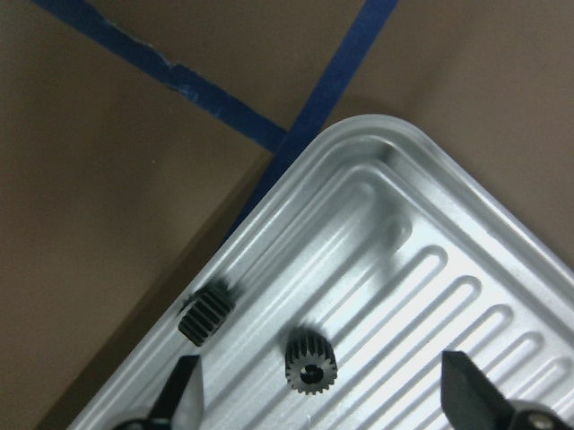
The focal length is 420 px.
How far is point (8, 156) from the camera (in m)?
0.162
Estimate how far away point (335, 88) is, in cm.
15.5
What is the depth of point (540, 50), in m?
0.151
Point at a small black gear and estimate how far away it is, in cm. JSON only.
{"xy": [309, 356], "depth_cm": 16.8}
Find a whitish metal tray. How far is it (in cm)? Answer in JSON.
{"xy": [375, 246], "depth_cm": 16.9}
